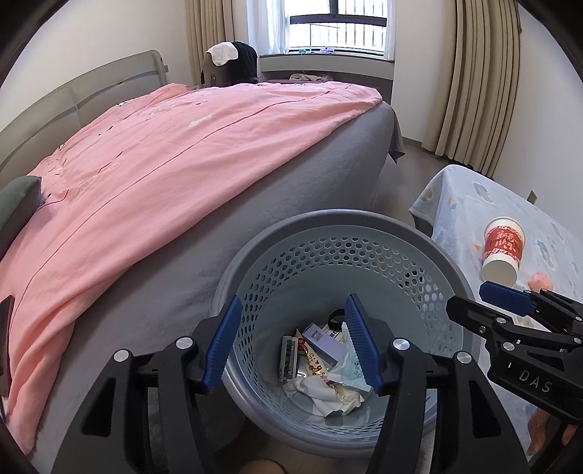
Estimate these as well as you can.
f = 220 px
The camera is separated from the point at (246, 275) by 233 mm.
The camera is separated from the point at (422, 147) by 1642 mm.
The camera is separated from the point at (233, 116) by 377 mm.
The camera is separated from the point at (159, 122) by 431 mm.
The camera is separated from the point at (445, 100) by 1144 mm.
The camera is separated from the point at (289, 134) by 366 mm.
